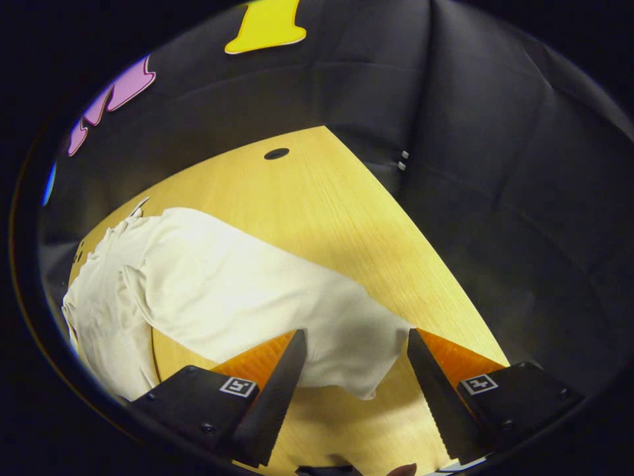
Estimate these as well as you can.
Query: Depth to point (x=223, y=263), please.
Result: 21.8 cm
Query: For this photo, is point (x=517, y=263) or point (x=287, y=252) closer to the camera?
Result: Point (x=287, y=252)
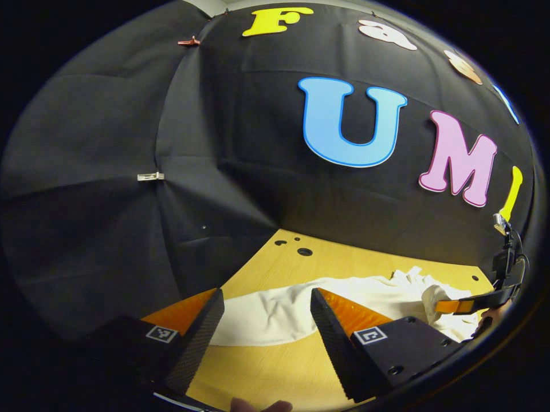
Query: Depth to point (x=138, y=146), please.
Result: 45.0 cm
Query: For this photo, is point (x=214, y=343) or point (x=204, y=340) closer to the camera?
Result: Point (x=204, y=340)
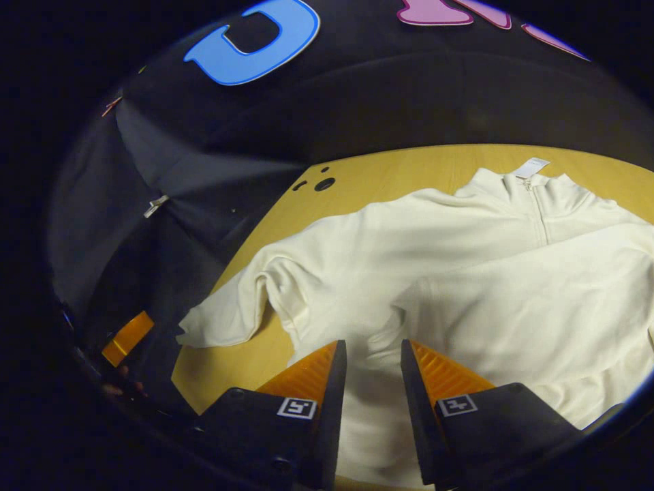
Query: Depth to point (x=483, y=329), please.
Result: 13.6 cm
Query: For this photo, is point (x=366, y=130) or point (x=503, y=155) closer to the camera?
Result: Point (x=503, y=155)
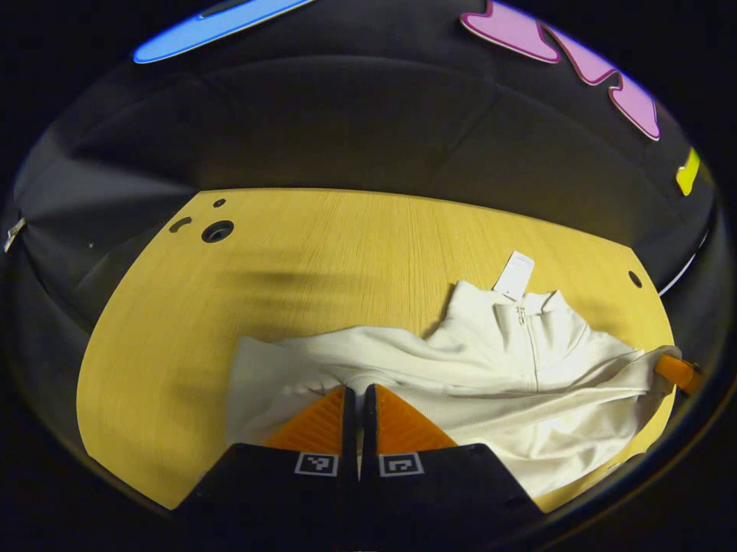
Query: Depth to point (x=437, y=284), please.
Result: 28.1 cm
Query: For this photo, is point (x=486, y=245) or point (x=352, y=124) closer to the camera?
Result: Point (x=352, y=124)
